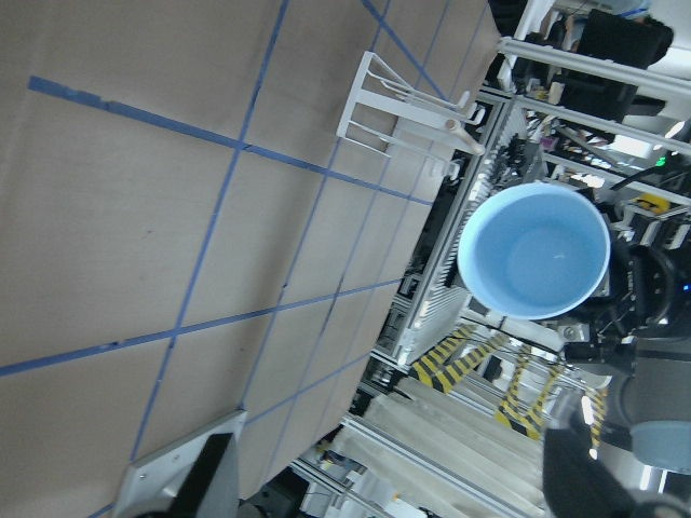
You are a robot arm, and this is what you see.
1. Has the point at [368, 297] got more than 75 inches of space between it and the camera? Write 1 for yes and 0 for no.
0
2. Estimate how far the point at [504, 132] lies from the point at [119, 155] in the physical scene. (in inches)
roughly 67.9 inches
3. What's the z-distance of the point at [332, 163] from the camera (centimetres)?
roughly 80.5 centimetres
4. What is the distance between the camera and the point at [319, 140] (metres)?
roughly 0.743 metres
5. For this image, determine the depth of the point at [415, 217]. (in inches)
roughly 53.0 inches
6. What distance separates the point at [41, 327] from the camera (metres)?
roughly 0.442 metres
